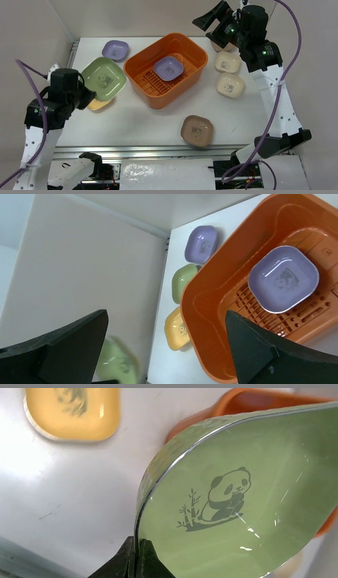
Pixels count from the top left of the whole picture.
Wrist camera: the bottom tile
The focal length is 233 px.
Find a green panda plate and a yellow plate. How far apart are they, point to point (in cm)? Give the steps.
Green panda plate: at (231, 509), depth ≈ 18.5 cm
Yellow plate: at (71, 403), depth ≈ 37.3 cm
Offset across the image ≈ 26.1 cm
Depth offset = 37.3 - 18.5 = 18.8 cm
Total distance = √(offset across the image² + depth offset²) = √(26.1² + 18.8²) = 32.2 cm
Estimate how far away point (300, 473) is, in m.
0.173
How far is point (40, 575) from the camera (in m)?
0.397
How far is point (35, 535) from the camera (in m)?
0.382
